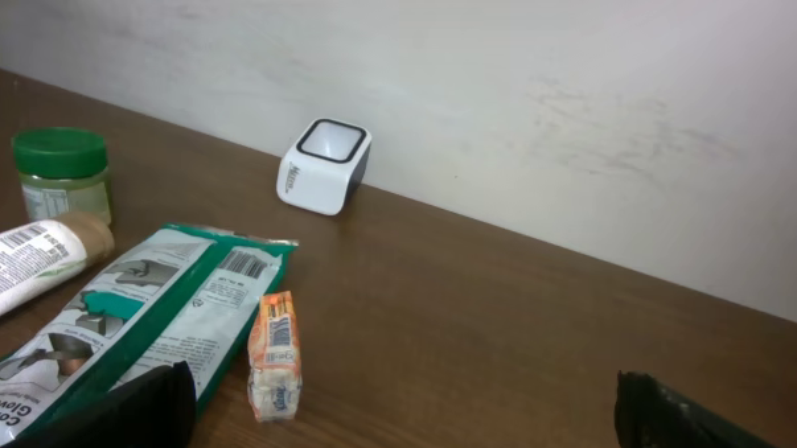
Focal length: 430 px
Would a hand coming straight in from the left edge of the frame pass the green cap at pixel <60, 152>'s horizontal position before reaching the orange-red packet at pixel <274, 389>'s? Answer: Yes.
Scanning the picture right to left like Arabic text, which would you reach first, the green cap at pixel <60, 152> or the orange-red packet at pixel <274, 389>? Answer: The orange-red packet.
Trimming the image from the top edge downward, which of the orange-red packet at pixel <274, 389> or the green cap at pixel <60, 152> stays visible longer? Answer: The orange-red packet.
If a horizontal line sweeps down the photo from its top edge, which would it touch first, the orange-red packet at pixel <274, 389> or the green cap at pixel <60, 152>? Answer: The green cap.
